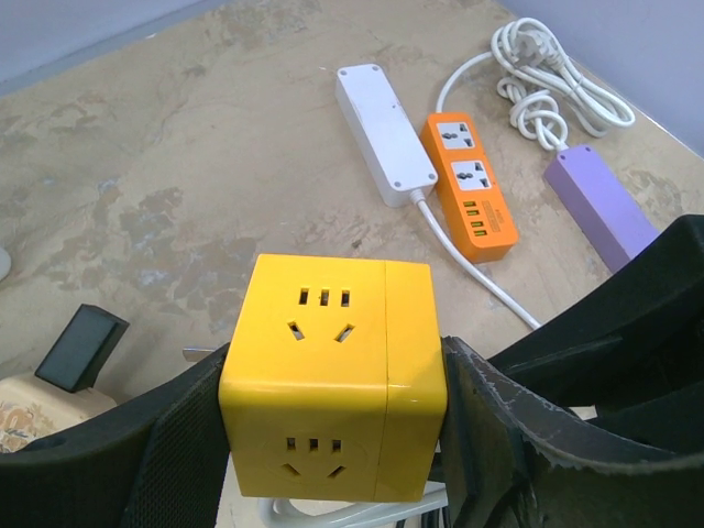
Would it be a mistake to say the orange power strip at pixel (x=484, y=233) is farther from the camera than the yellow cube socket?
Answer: no
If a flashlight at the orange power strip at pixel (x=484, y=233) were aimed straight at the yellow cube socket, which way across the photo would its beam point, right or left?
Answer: left
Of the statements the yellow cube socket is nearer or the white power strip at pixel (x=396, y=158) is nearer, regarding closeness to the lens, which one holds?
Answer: the yellow cube socket is nearer
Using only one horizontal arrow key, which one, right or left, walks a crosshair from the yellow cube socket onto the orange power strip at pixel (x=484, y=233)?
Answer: right
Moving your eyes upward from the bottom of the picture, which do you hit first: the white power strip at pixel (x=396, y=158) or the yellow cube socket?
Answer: the yellow cube socket
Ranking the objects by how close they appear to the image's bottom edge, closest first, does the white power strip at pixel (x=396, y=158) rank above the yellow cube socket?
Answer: no
